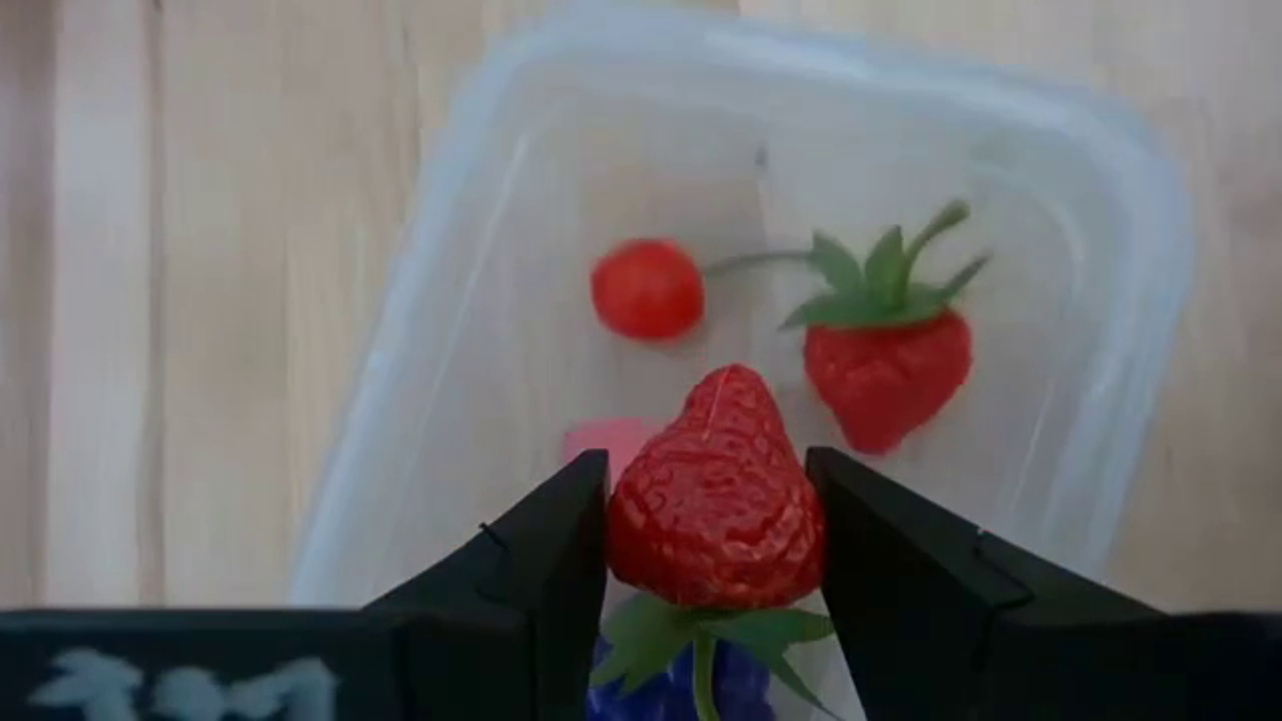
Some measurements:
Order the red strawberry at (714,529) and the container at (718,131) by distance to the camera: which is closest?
red strawberry
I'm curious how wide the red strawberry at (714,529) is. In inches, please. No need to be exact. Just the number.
1
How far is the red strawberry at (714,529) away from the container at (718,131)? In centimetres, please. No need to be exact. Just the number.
11
